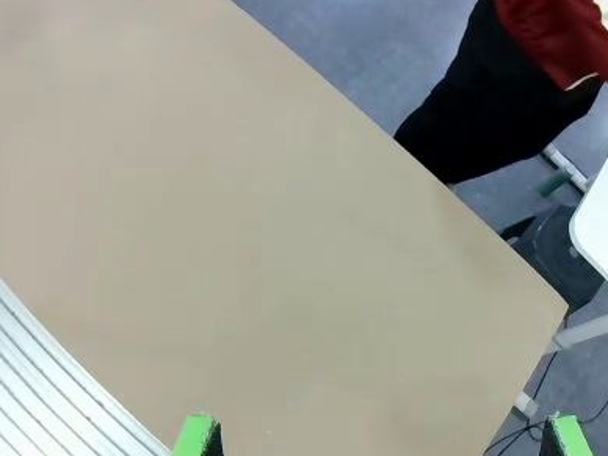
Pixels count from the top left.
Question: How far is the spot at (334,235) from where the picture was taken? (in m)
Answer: 0.847

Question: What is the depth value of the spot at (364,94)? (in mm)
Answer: 2102

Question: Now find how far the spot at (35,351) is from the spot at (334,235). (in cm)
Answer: 50.2

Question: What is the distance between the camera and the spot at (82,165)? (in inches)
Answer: 31.3

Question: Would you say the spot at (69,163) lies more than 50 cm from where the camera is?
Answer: yes

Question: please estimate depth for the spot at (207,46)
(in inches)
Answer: 36.5

